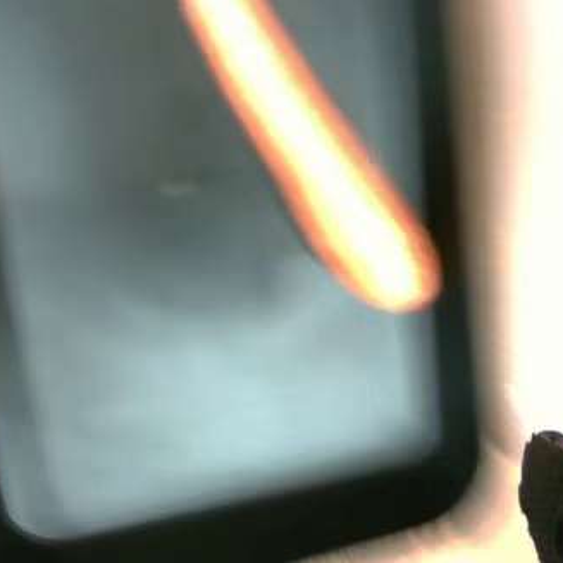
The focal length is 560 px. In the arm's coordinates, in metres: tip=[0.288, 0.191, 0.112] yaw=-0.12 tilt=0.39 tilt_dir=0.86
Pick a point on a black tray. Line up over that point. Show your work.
Black tray: at (228, 417)
Going straight down, the gripper lands at: (184, 301)
Error right in the picture ≈ 0.017 m
Error up in the picture ≈ -0.048 m
Picture right, in the arm's axes = (cos(yaw), sin(yaw)) = (cos(-0.12), sin(-0.12)) = (0.993, -0.120)
Picture up, in the arm's axes = (-sin(yaw), cos(yaw)) = (0.120, 0.993)
Move = error right × picture right + error up × picture up = 0.017 × (0.993, -0.120) + (-0.048) × (0.120, 0.993) = (0.011, -0.050) m
New position = tip + move = (0.288, 0.191) + (0.011, -0.050) = (0.299, 0.141) m
Distance to move = √(0.011² + (-0.050)²) = 0.051 m
Already lined up (within 0.02 m)? 0.051 ≥ 0.02, so no
